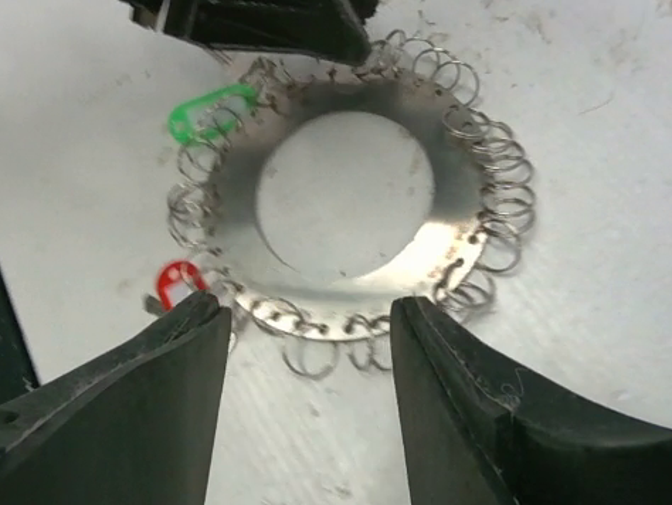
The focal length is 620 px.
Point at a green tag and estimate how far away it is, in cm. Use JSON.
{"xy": [192, 118], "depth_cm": 33.0}
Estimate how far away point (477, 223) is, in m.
0.270
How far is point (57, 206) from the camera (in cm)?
33.5
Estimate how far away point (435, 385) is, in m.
0.097
